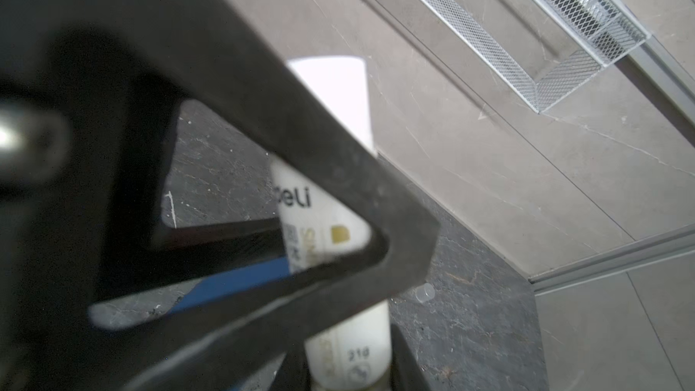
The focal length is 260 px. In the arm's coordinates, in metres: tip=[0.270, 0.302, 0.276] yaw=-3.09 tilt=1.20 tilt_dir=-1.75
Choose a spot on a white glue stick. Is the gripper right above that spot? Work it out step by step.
White glue stick: at (349, 353)
Spot straight below the gripper: (223, 383)
Gap right in the picture ≈ -0.019 m (as if seen from straight overhead; perspective puts the point's pixel right of the landing spot)
Gap up in the picture ≈ -0.010 m (as if seen from straight overhead; perspective puts the point's pixel above the landing spot)
Picture right, in the arm's axes = (cos(yaw), sin(yaw)) = (cos(-3.09), sin(-3.09)) = (-0.999, -0.052)
Picture up, in the arm's axes = (-sin(yaw), cos(yaw)) = (0.052, -0.999)
Move = gap right · picture right + gap up · picture up = -0.019 · (-0.999, -0.052) + (-0.010) · (0.052, -0.999) = (0.018, 0.011) m
Target = tip + move = (0.270, 0.302) + (0.018, 0.011) = (0.288, 0.313) m
Length of the move = √(0.018² + 0.011²) = 0.021 m
Lined up (within 0.02 m)? 0.021 ≥ 0.02, so no
